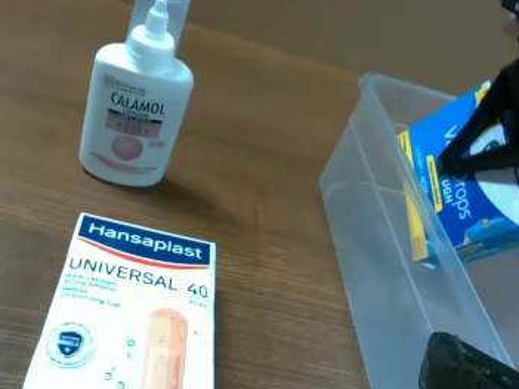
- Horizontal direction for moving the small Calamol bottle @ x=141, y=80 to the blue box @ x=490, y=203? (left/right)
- Right.
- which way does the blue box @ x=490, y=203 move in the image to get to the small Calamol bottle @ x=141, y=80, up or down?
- Up.
